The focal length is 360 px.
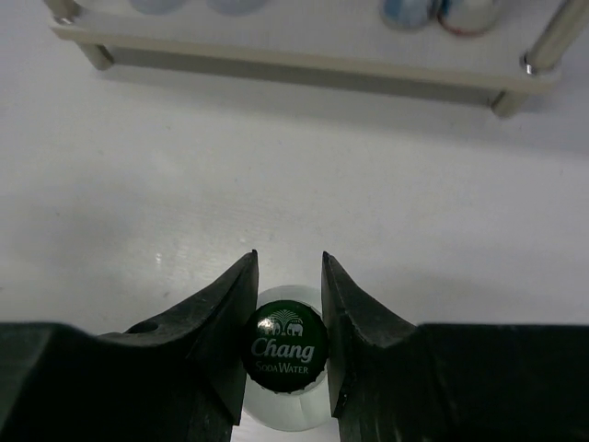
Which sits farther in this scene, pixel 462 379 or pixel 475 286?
pixel 475 286

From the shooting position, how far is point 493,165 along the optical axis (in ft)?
1.170

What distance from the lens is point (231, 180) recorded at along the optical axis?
0.366m

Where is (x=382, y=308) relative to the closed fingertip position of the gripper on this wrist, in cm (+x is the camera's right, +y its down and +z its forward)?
(2.5, 0.4, -5.9)

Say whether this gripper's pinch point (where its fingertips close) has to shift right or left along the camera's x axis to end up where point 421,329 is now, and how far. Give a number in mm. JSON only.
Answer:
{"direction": "right", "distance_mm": 17}

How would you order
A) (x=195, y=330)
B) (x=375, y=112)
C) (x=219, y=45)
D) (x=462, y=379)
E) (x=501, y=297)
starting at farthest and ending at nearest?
1. (x=375, y=112)
2. (x=219, y=45)
3. (x=501, y=297)
4. (x=195, y=330)
5. (x=462, y=379)

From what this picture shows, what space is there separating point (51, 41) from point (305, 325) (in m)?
0.528

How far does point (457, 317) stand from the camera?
310mm

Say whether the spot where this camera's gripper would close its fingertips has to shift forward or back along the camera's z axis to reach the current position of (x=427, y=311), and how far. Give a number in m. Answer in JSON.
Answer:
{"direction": "forward", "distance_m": 0.163}

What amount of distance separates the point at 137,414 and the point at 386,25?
0.374 meters

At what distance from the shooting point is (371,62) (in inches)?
13.00

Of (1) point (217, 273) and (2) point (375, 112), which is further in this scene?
(2) point (375, 112)

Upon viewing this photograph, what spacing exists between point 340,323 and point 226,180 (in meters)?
0.305

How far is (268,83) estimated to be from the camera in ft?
1.329

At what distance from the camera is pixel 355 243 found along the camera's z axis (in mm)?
337

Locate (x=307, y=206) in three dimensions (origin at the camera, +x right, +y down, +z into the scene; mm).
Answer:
(6, -12, 352)

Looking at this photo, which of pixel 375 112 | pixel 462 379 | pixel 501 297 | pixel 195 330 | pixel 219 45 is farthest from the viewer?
pixel 375 112

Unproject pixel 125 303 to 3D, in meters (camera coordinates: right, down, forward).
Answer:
(-0.161, 0.077, 0.329)

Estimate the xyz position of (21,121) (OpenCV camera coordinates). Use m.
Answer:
(-0.319, -0.112, 0.407)

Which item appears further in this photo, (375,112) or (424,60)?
(375,112)

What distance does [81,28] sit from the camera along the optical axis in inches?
14.26

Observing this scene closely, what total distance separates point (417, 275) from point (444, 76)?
7.18 inches

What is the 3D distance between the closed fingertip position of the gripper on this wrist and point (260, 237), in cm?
19.8

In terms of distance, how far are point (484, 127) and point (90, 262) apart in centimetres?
41.5

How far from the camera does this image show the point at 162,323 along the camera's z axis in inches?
3.10

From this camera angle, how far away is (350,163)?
0.366 metres

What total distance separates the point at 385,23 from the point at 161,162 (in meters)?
0.262
